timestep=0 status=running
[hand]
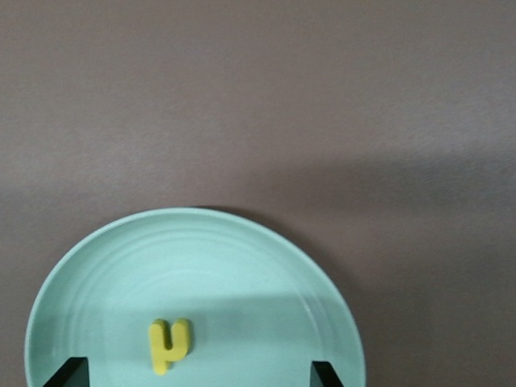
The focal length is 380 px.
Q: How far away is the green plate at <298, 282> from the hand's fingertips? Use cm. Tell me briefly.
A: It measures 8.2cm.
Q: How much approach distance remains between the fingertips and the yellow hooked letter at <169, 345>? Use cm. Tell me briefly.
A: 6.8cm from the fingertips.
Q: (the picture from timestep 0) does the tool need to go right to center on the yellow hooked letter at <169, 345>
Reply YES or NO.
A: NO
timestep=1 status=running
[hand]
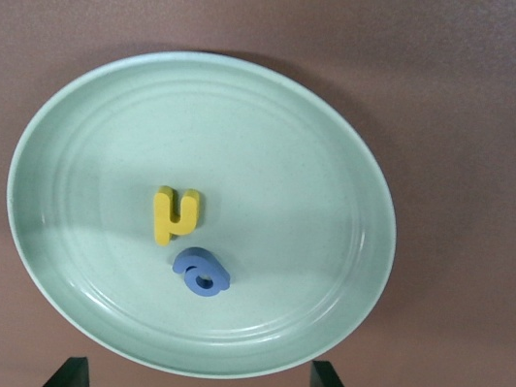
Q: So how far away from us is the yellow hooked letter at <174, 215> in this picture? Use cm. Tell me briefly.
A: 20.5cm from the camera.
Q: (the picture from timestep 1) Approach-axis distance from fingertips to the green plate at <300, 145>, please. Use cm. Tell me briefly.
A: 2.3cm.
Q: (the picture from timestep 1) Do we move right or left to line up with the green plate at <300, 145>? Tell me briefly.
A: Right, judging by the image.
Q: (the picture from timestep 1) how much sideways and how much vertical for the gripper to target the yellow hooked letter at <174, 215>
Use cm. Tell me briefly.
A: I'd say 1.7cm to the left and 7.0cm up.
